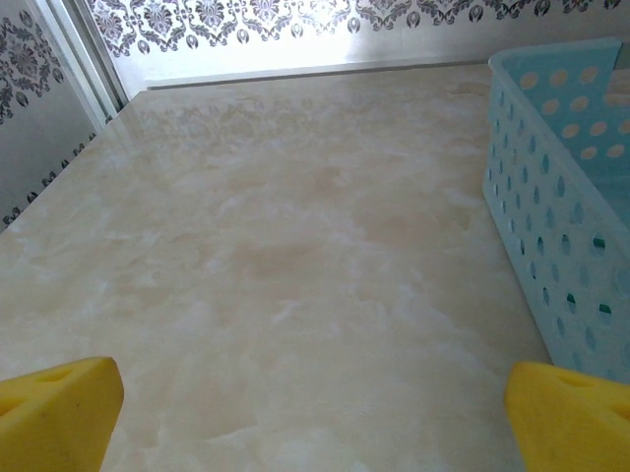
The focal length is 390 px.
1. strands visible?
No.
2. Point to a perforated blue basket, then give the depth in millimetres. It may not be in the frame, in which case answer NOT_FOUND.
(551, 226), 144 mm
